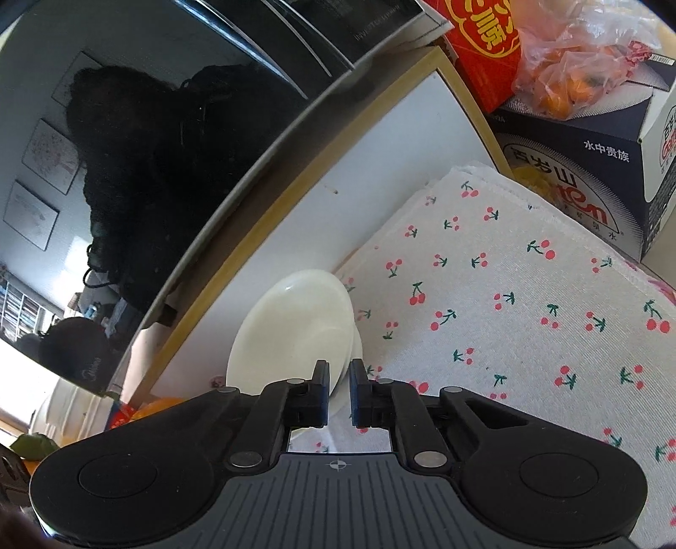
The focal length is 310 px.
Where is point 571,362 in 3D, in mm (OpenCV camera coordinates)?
(112, 34, 119)

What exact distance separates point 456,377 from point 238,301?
0.686 feet

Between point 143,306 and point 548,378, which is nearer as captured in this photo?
point 548,378

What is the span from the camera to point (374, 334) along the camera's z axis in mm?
220

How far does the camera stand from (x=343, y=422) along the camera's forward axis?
0.649 feet

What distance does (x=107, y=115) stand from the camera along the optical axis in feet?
0.477

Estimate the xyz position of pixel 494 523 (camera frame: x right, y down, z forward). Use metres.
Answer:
(0.025, 0.038, 0.036)

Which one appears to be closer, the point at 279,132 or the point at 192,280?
the point at 279,132

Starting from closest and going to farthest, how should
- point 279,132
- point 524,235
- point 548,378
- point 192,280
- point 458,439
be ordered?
point 458,439 → point 548,378 → point 524,235 → point 279,132 → point 192,280

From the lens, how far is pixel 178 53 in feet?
0.466

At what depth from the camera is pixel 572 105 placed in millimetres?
247

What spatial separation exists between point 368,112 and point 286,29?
0.348 feet

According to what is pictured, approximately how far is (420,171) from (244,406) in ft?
0.849

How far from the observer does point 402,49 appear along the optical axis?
0.795ft

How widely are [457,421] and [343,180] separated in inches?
8.96

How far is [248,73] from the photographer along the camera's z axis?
0.531 feet

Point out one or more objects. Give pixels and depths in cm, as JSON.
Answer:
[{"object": "white plate", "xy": [291, 333], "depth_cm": 20.9}, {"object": "carton", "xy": [583, 178], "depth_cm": 32.0}]

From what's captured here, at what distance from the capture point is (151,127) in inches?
6.37
